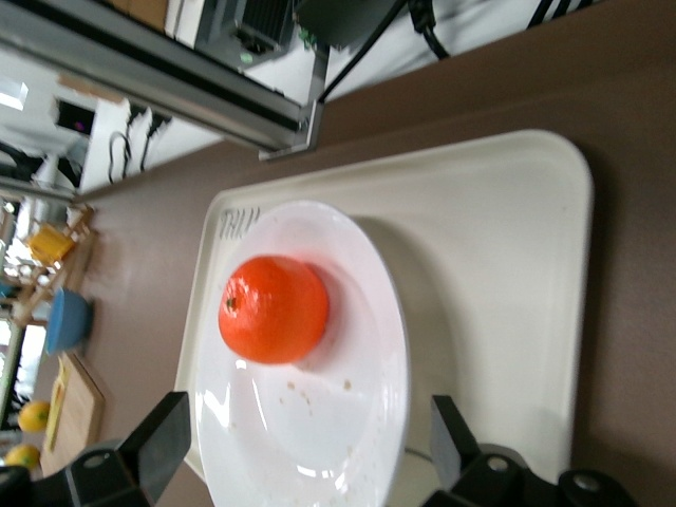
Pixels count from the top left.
L/R offset to the plate at (338,424) from the tips?
right 0.01 meters
Do we move right or left to line up with the tray at (496,265)?
A) right
B) left
A) right
How far in the gripper's pointing direction does the plate at (338,424) lie beyond the fingertips?
A) 0.02 meters
B) 0.09 meters
C) 0.05 meters
B) 0.09 meters
In the wrist camera's image, what's the vertical gap between the plate at (338,424) and the gripper's pointing direction?
A) up 0.06 meters
B) down 0.06 meters
B) down 0.06 meters
I need the approach-axis distance from the fingertips to the tray at (496,265).
A) 0.07 meters
B) 0.04 meters
B) 0.04 meters
